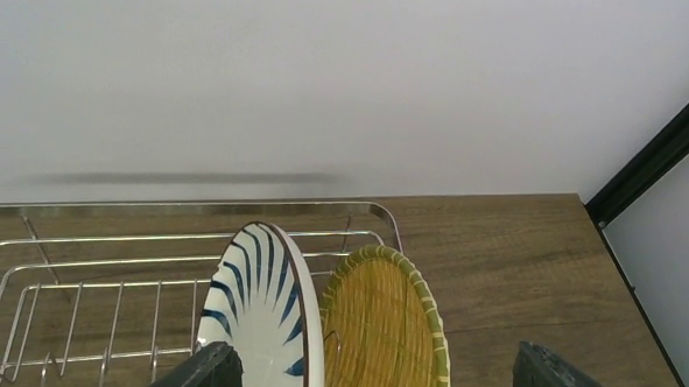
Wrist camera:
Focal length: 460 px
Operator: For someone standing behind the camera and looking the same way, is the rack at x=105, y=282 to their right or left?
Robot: left
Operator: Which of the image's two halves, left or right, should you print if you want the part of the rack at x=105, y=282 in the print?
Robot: left
